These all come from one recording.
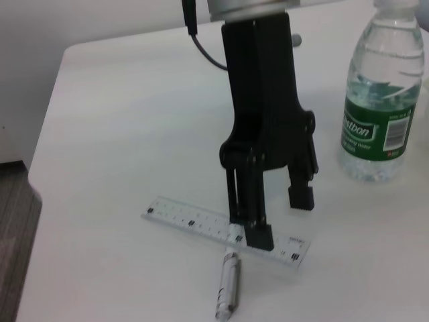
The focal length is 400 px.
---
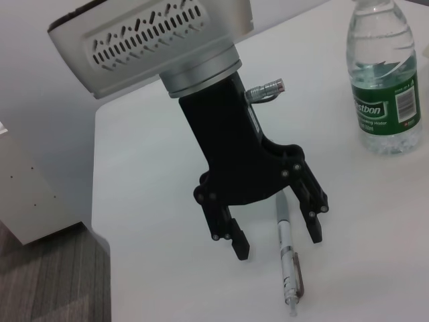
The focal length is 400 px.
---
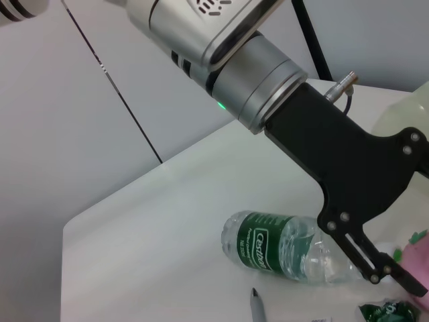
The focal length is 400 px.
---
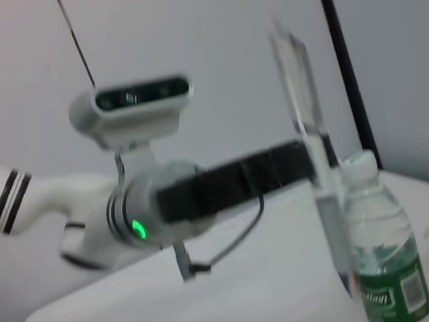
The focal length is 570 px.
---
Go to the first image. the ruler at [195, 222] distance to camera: 36.9 cm
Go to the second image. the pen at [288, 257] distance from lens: 35.2 cm
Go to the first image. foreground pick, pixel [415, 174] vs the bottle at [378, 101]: The bottle at [378, 101]
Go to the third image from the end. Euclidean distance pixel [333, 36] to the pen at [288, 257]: 47.0 cm
